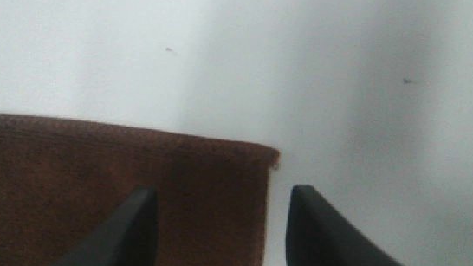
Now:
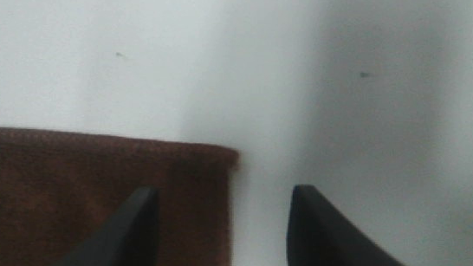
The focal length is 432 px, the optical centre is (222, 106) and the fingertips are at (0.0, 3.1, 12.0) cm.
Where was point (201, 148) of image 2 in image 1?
[242, 146]
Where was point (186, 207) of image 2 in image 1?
[225, 204]
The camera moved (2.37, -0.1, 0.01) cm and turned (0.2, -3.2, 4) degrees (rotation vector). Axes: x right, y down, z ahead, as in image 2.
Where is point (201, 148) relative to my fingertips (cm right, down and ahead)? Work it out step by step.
Same point in image 1: (242, 146)
Lens distortion: small
Corrected for the turn = (242, 146) rotated by (-0.2, 3.2, -4) degrees = (269, 145)
Parallax in x = 269 − 201 = 68 px
Pixels from centre = 269 − 222 = 47 px
Depth = (focal length × move right − pixels from centre × move ahead) / parallax = (432 × 2.37 − 47 × 0.01) / 68 = (1023.84 − 0.47) / 68 = 1023.37 / 68 = 15.0 cm
Right of the camera = (x − centre x) × depth / focal length = (201 − 222) × 15.0 / 432 = -0.7 cm
Down from the camera = (y − centre y) × depth / focal length = (148 − 106) × 15.0 / 432 = 1.5 cm
Offset = (right, down, depth) − fingertips = (-0.7, 1.5, 15.0) − (0.0, 3.1, 12.0) = (-0.7, -1.6, 3.0) cm
Would the fingertips close on that exact spot? no
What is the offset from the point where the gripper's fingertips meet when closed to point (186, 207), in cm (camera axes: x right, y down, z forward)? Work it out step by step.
Same point in image 1: (225, 204)
Lens distortion: small
Corrected for the turn = (225, 204) rotated by (-0.2, 3.2, -4) degrees = (256, 205)
Parallax in x = 256 − 186 = 70 px
Pixels from centre = 256 − 222 = 34 px
Depth = (focal length × move right − pixels from centre × move ahead) / parallax = (432 × 2.37 − 34 × 0.01) / 70 = (1023.84 − 0.34) / 70 = 1023.5 / 70 = 14.6 cm
Right of the camera = (x − centre x) × depth / focal length = (186 − 222) × 14.6 / 432 = -1.2 cm
Down from the camera = (y − centre y) × depth / focal length = (207 − 106) × 14.6 / 432 = 3.4 cm
Offset = (right, down, depth) − fingertips = (-1.2, 3.4, 14.6) − (0.0, 3.1, 12.0) = (-1.2, 0.3, 2.6) cm
Would the fingertips close on that exact spot? no
